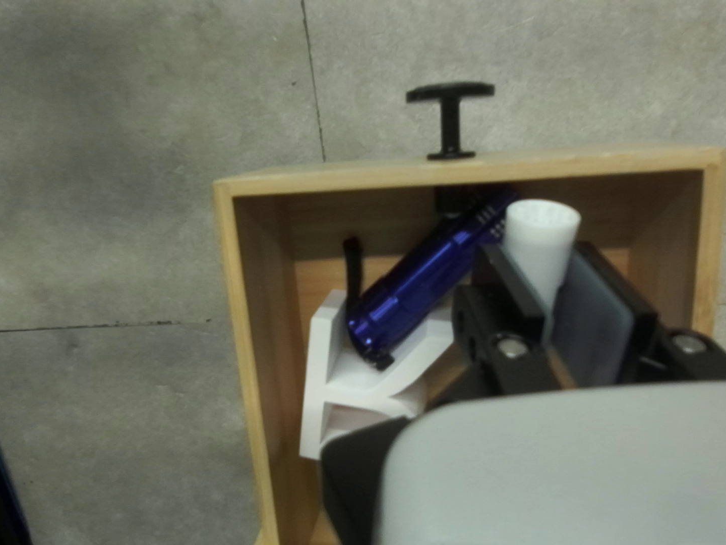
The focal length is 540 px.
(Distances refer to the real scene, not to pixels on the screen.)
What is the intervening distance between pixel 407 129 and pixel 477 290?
7.16 inches

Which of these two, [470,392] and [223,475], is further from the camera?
[223,475]

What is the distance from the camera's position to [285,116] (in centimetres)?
31.6

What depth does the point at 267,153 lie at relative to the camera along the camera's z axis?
32.6 cm

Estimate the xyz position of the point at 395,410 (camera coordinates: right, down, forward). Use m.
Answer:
(0.013, 0.057, 0.226)

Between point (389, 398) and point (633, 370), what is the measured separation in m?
0.116

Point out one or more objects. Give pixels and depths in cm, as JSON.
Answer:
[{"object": "open drawer", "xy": [468, 171], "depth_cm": 17.0}, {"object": "white tube", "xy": [542, 236], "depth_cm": 14.4}, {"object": "blue flashlight", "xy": [426, 273], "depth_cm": 21.8}, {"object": "white letter", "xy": [322, 347], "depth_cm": 22.6}]

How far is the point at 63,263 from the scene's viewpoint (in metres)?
0.380

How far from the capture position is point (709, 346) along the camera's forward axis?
119mm

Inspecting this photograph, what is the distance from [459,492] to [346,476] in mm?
32

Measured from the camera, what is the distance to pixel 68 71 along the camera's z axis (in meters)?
0.327

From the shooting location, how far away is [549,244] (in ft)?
0.475

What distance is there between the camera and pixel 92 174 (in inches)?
13.80

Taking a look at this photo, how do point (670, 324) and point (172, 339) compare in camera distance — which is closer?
point (670, 324)

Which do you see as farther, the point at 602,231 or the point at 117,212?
the point at 117,212

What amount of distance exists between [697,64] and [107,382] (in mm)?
432

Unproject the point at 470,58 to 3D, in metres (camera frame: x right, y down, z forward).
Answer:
(0.056, -0.113, 0.290)

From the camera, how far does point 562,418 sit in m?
0.079
